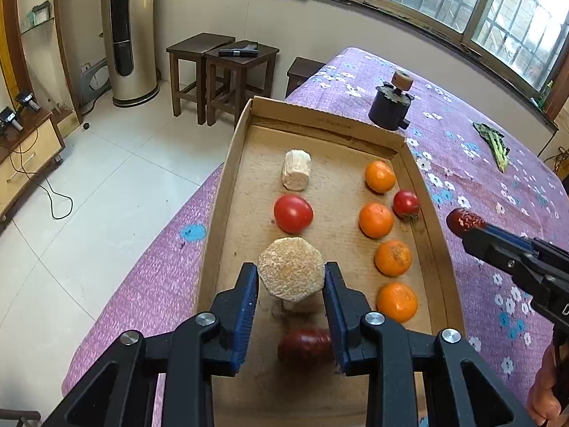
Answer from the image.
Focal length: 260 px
Tell me if the glossy tomato at pixel column 293, row 213 would slide into a 6 cm opening without touching the sides. Write 1 for yes and 0 for no.
Answer: 1
Please report the distance between the lens and the glossy tomato at pixel column 293, row 213. In cm, please. Number only.
Answer: 20.2
If I drew a straight line from the glossy tomato at pixel column 293, row 213 to the cardboard tray at pixel column 270, row 400, how long would it be? In cm, please. Number only.
Answer: 14.2
For this image, determine the depth of the cardboard tray. In cm, please. Number only.
Answer: 13.6
